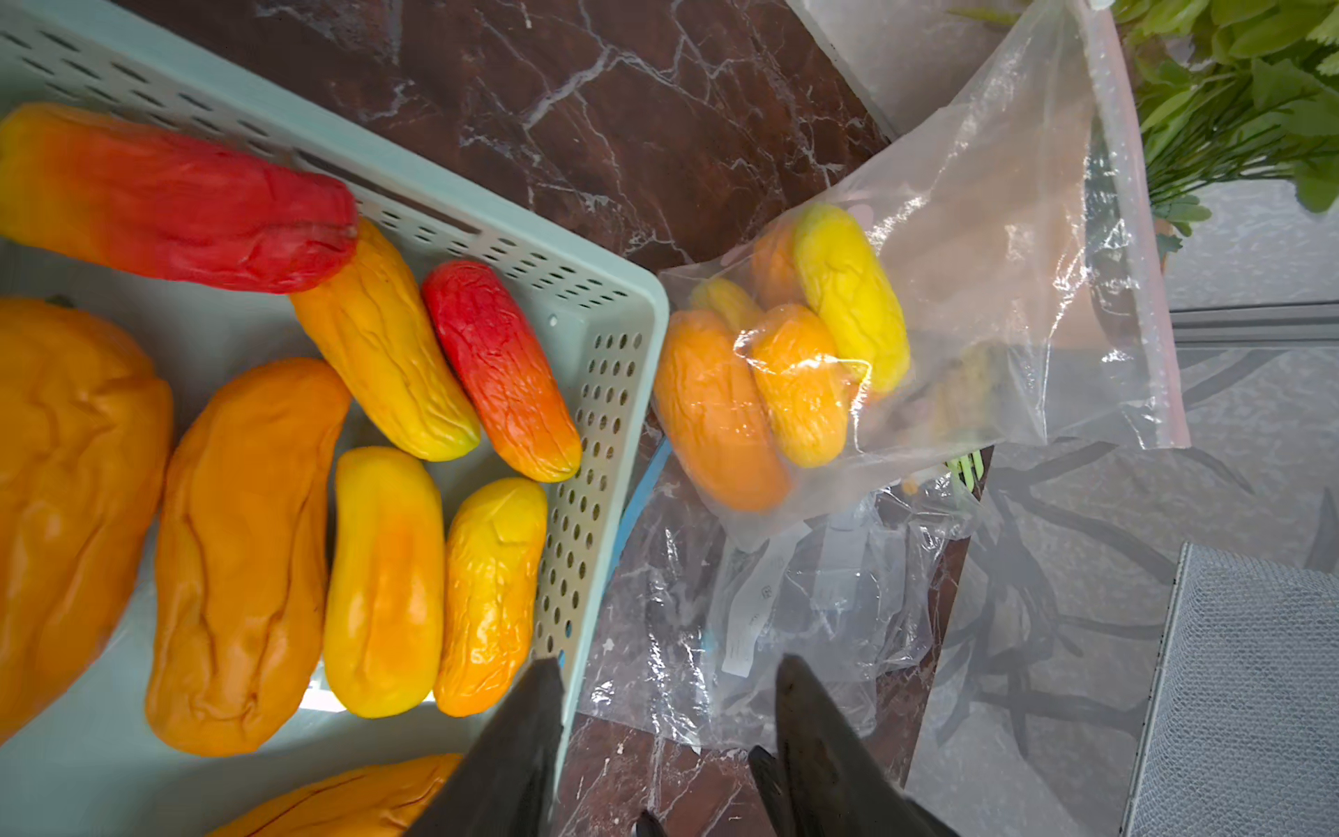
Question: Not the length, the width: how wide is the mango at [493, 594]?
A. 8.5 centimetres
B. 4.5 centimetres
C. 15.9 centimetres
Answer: B. 4.5 centimetres

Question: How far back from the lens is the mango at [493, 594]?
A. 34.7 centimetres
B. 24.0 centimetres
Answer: B. 24.0 centimetres

